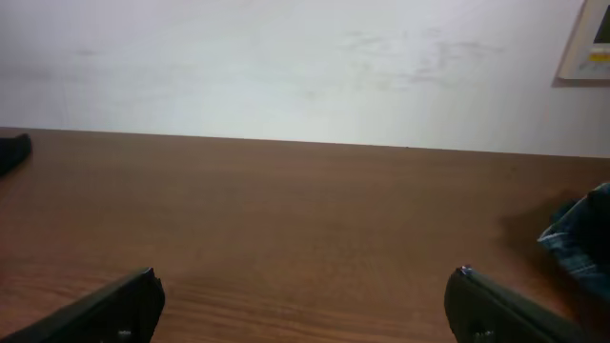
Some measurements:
### Before grasping the grey-blue cloth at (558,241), should you move the gripper right?
Yes

### How far ahead of the fingertips, along the approach axis, is the grey-blue cloth?
The grey-blue cloth is 7.0 inches ahead.

